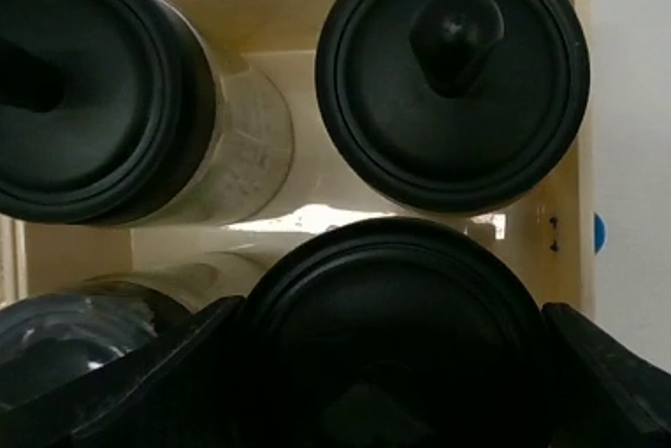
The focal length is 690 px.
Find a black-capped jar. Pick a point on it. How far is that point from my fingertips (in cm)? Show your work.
Where the fingertips would meet: pixel (395, 314), depth ≈ 14.9 cm
Black-capped jar: pixel (390, 385), depth ≈ 10.9 cm
Forward = object depth - fingertip depth = 10.9 - 14.9 = -4.0 cm
Right of the fingertips ≈ 0.1 cm
Down from the fingertips ≈ 0.7 cm
Total distance = √(forward² + right² + down²) = √((-4.0)² + 0.1² + 0.7²) = 4.1 cm
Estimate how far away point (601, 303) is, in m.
0.263
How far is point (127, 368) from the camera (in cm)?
10.3
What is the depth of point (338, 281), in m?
0.118
